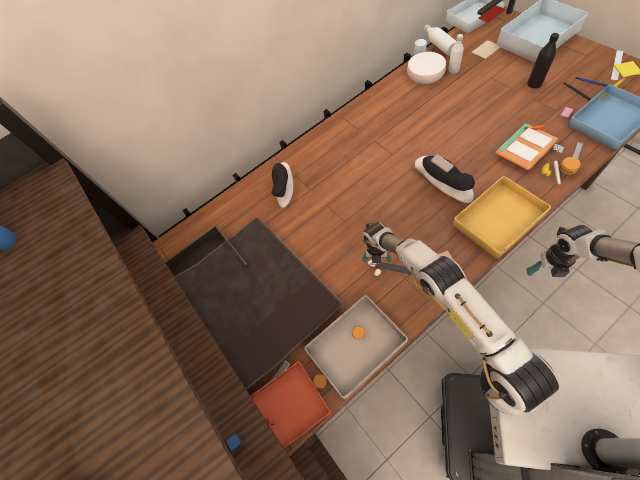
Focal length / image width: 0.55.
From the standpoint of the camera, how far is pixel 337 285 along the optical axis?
142.3 cm

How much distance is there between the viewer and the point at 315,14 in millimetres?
1782

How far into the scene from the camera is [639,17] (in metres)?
1.991

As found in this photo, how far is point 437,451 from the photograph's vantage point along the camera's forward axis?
1.763m

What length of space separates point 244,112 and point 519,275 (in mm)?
1811

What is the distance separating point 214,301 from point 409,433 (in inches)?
47.49

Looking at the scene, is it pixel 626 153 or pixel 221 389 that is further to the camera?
pixel 626 153

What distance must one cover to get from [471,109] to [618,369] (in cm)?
130.2

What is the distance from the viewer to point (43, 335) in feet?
2.959

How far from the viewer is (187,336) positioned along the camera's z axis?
131.1cm

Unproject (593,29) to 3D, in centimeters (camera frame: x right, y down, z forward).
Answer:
(167.2, -128.7, 219.9)

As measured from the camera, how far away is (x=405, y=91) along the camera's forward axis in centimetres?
188.0

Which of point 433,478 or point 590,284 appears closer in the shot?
point 433,478

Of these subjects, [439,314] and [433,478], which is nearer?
[439,314]

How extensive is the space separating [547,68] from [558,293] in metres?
1.191

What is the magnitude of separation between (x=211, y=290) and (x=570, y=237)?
1209mm

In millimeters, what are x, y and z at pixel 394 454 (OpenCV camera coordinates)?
(370, 1065, 1785)

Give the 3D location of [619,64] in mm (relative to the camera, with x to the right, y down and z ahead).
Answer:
(1437, -842, 1726)

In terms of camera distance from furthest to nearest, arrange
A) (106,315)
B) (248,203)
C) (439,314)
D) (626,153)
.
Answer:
(626,153), (248,203), (439,314), (106,315)

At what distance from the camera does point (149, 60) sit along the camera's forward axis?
4.722 feet

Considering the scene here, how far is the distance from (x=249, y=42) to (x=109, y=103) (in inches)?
26.33

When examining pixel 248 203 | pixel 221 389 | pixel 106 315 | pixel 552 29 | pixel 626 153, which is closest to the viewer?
pixel 106 315

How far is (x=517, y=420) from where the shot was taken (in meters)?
0.837
